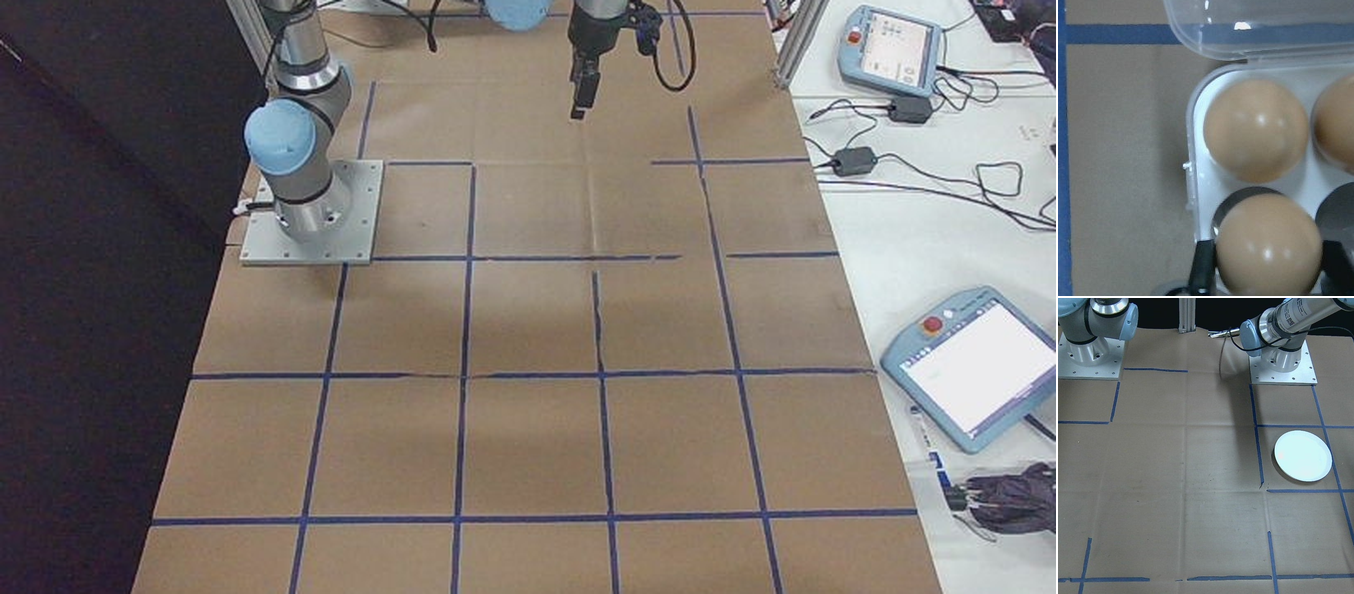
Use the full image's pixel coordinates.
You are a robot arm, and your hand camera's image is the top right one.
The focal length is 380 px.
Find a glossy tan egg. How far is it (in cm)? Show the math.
Location: (1269, 251)
Edge pixels: (1216, 256), (1322, 242)
Size in pixels = sqrt((1322 - 1216)**2 + (256 - 242)**2) = 107 px
True size ~ 3.9 cm
Distance from the camera = focal length * true size / size in pixels = 380 * 3.9 / 107 = 13.9 cm
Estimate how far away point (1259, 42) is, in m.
0.19
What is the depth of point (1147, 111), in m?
0.20
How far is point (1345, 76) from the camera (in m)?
0.15
